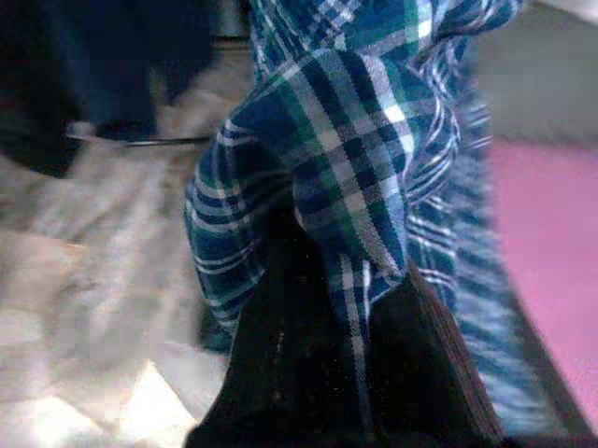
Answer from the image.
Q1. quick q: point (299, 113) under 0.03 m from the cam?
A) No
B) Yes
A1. A)

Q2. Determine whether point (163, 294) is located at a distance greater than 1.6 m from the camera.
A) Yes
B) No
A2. B)

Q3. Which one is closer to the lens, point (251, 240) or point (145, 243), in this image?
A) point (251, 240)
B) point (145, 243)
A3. A)

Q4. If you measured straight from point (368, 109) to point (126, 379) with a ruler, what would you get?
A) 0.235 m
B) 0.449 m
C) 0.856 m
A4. C)

